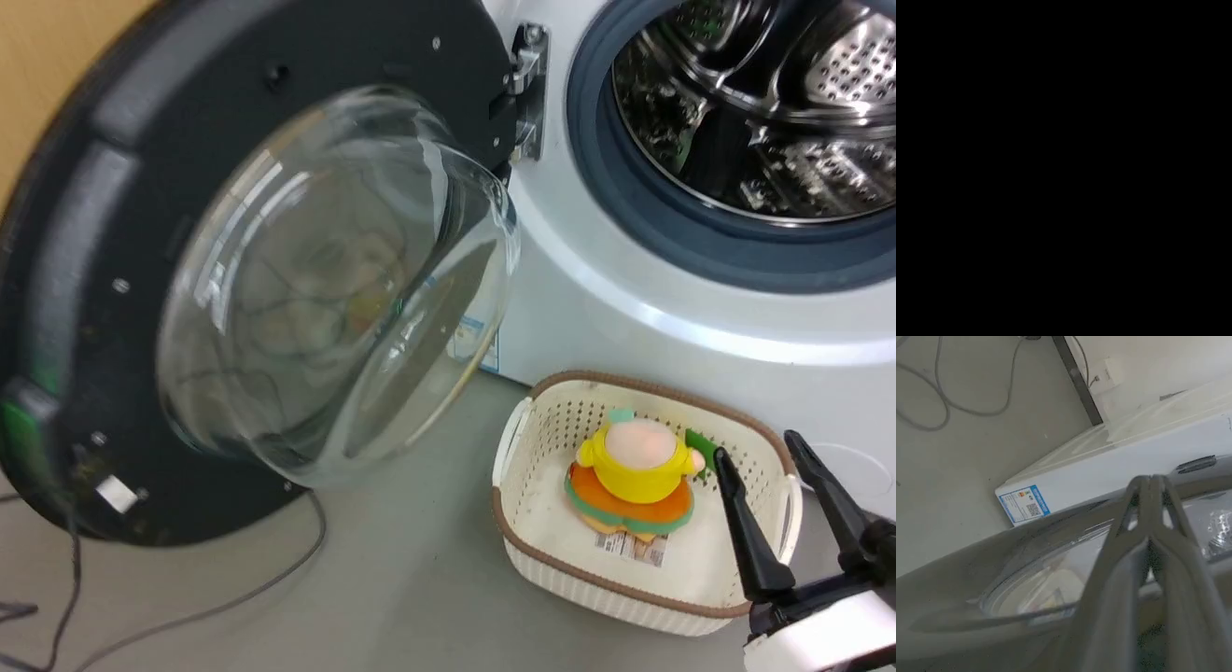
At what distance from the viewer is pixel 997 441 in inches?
34.24

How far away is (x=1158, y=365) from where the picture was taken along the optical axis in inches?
39.48

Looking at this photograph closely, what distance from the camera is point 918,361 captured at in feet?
2.504

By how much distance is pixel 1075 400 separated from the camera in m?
1.134

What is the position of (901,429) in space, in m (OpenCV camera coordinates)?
(-0.296, -0.142, 0.713)

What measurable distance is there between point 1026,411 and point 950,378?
0.696ft

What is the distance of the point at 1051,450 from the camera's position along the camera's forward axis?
99.2cm

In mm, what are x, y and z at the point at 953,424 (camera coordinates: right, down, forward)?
(-231, -171, 793)

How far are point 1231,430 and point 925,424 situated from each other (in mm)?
591

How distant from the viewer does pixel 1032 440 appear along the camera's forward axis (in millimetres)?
951

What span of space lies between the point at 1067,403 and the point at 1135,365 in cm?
25.1

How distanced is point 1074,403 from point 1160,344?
34.0 centimetres

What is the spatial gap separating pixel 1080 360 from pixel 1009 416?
15.81 inches

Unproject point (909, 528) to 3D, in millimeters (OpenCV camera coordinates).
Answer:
(-264, 39, 689)

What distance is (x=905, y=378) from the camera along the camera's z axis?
73.5cm

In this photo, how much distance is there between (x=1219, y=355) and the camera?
88.7cm

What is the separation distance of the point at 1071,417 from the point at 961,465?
0.430 meters

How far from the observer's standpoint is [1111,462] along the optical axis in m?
0.622
